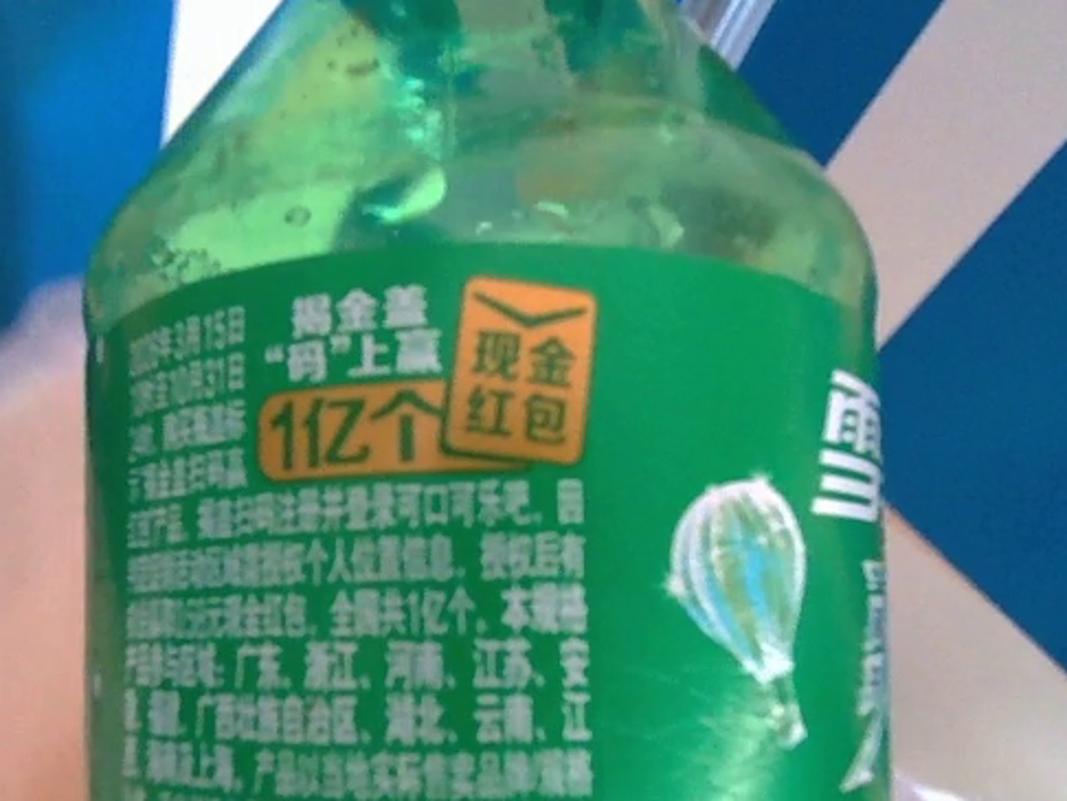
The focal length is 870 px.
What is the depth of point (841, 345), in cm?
6.6
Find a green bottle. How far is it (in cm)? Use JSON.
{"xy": [492, 696], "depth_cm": 5.4}
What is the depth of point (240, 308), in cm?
6.0
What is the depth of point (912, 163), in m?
0.56
